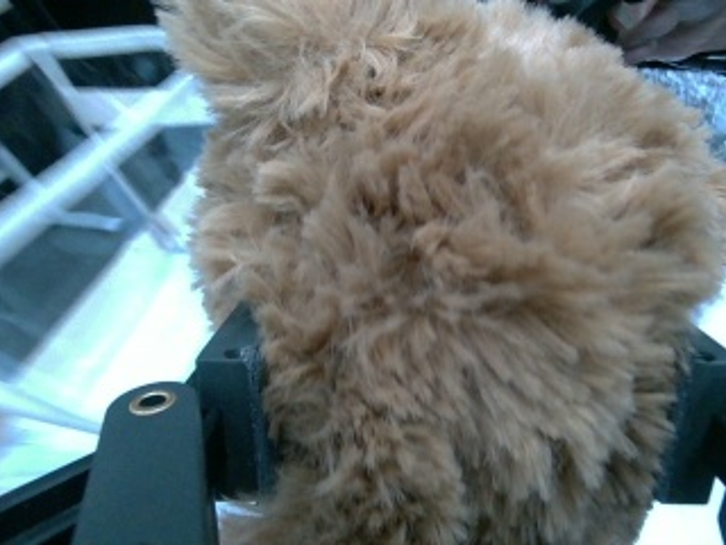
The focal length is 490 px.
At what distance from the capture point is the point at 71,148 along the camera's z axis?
1.266 ft

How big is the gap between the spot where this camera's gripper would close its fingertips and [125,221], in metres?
0.41

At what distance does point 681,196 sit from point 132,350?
43.1 cm

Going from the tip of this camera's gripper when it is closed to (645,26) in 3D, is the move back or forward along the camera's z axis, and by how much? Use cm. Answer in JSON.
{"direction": "forward", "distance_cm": 14.6}

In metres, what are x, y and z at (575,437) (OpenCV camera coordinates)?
(0.030, 0.024, 0.068)

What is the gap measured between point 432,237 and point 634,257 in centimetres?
3.0

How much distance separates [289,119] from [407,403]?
5.0cm

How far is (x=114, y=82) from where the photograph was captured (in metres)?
0.35

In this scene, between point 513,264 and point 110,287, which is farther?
point 110,287

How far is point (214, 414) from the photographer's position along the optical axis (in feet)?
0.25

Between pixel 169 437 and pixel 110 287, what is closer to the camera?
pixel 169 437

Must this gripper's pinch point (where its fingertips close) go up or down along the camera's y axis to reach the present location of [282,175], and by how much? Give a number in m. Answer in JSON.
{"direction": "up", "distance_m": 0.023}

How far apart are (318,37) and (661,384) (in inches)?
3.11

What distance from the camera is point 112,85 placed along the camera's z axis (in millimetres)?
350

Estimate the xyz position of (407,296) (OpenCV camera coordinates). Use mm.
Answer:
(7, 3, 72)

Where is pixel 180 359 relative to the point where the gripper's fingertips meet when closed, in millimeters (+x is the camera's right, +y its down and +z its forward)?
(-161, 61, 287)

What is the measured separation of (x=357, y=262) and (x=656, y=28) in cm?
27.7

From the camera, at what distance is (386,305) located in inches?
2.86

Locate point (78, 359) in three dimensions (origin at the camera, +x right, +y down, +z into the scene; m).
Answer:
(-0.239, 0.074, 0.432)

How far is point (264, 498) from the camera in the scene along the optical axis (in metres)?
0.08

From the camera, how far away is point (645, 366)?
71 mm

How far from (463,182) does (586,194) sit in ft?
0.06

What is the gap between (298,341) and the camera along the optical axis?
75mm

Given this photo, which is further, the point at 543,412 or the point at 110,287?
the point at 110,287

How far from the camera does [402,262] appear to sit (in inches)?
2.87
